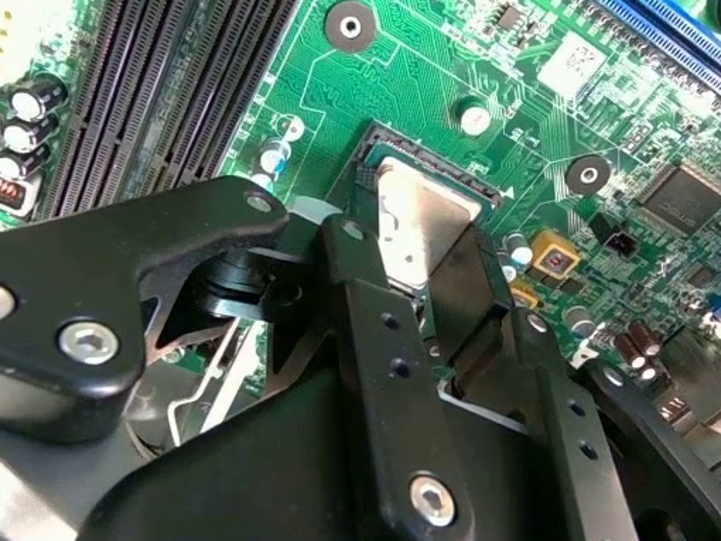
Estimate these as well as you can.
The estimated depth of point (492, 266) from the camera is 136 millimetres.
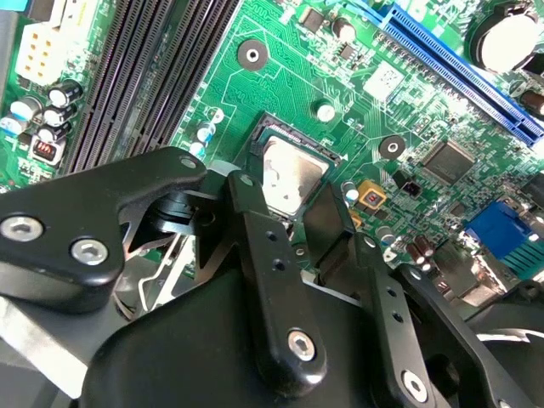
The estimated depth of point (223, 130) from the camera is 150 millimetres.
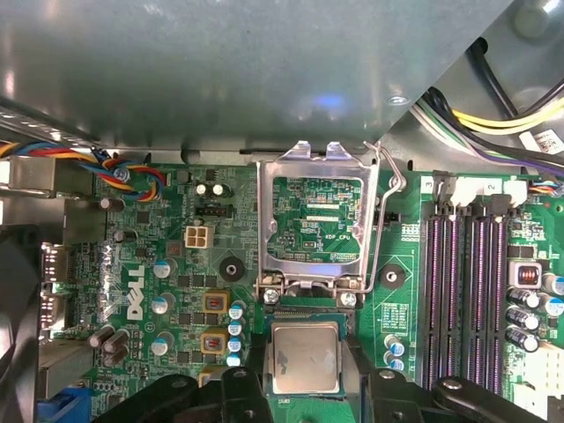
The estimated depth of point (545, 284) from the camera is 156 millimetres.
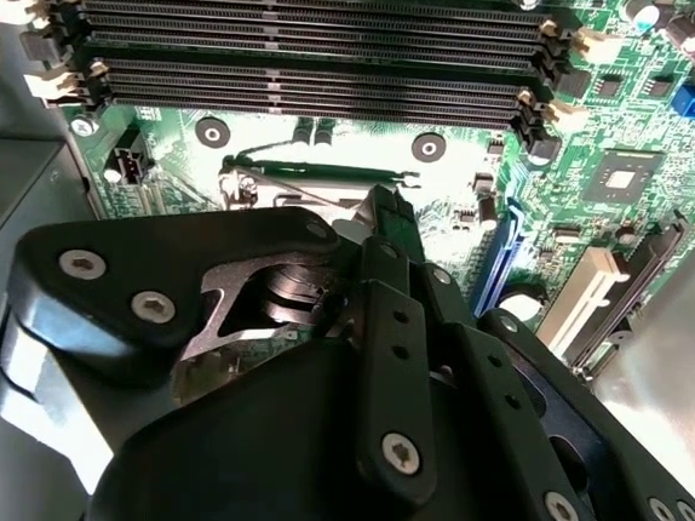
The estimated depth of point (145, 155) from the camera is 172 millimetres.
